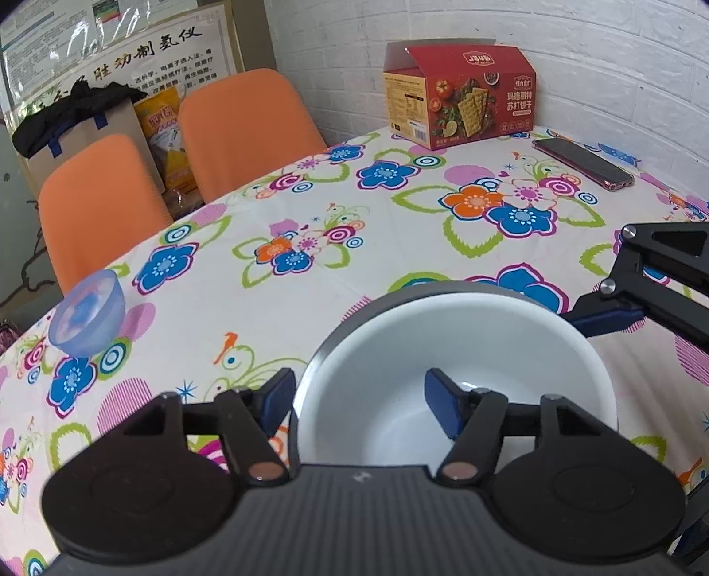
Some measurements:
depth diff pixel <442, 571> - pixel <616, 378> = -12.3 cm.
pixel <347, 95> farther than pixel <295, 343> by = 62.1 cm.
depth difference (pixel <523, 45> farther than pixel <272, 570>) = 35.5 cm.
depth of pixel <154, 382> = 20.4 cm.
